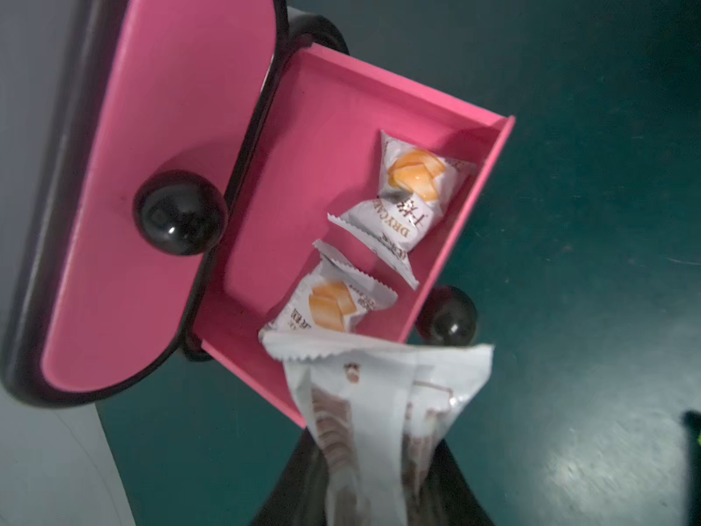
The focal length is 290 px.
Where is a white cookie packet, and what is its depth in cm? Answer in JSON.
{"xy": [420, 179], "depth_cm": 13.8}
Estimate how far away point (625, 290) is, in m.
0.18
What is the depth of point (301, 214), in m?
0.18
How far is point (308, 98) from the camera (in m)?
0.17
